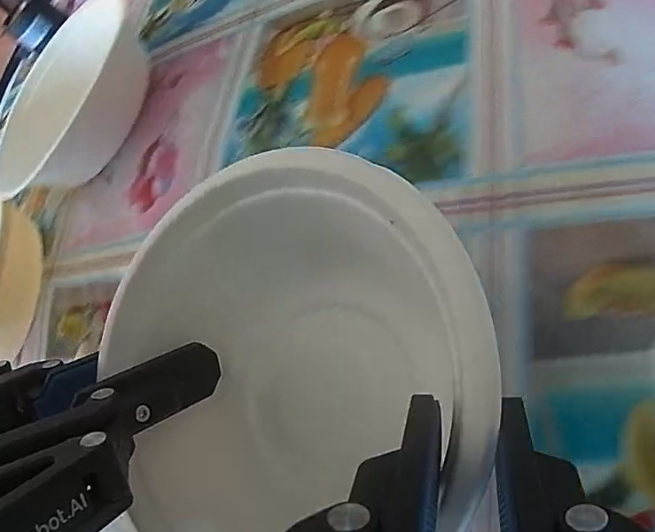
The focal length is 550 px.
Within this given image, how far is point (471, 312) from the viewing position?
11.4 cm

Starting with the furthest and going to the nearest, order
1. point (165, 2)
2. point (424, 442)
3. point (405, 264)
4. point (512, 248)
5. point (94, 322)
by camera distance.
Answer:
point (165, 2) → point (94, 322) → point (512, 248) → point (405, 264) → point (424, 442)

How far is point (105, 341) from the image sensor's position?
174 millimetres

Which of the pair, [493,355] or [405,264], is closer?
[493,355]

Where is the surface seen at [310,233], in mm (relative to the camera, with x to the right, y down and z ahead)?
(-5, -10, 167)

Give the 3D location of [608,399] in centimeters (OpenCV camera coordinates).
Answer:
(8.0, 4.0, 14.1)

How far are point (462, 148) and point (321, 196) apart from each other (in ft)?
0.226

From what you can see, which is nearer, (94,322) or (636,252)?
(636,252)

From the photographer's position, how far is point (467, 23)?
0.215 m

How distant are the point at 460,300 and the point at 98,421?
0.338ft

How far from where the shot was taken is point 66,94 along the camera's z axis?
365mm

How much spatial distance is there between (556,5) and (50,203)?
353mm

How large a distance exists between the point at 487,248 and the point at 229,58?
20.3 cm

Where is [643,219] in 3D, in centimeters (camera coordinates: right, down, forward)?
(9.8, -1.5, 15.0)

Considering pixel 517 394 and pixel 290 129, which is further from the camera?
pixel 290 129

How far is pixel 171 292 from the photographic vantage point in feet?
0.588

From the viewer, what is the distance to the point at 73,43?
35.1 centimetres

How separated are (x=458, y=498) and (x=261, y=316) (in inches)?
3.88

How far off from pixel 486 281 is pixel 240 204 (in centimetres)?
8.3

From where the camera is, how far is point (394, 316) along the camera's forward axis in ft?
0.540

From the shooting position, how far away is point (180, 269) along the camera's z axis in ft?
0.584

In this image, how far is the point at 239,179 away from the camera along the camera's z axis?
0.165 m

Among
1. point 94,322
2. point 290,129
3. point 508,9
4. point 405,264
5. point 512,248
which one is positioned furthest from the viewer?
point 94,322
